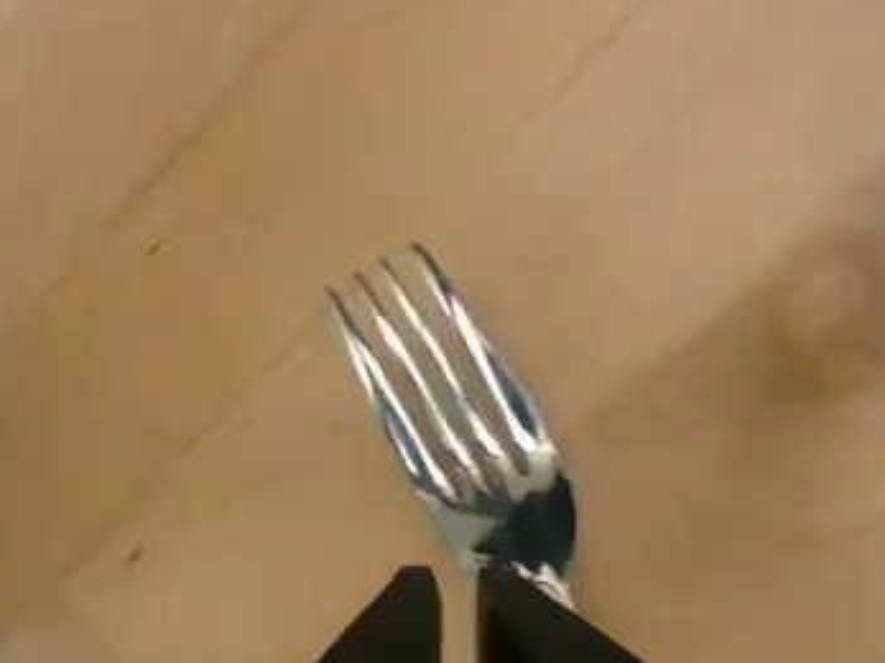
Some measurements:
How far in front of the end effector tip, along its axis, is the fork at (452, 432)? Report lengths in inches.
3.2
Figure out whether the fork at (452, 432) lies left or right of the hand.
right
